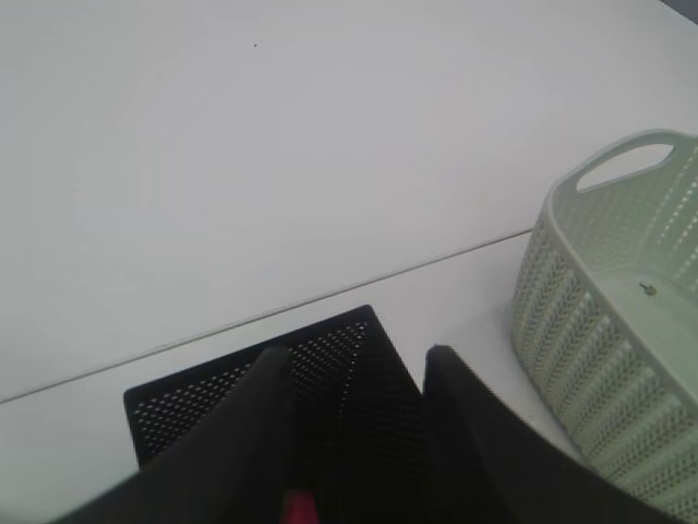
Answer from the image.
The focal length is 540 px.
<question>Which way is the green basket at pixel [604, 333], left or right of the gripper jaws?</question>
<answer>The answer is right.</answer>
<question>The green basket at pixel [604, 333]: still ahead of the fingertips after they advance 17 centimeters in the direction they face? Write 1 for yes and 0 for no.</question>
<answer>0</answer>
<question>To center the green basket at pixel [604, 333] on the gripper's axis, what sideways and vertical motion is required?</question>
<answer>You'd move 9.3 centimeters to the right and 3.2 centimeters down.</answer>
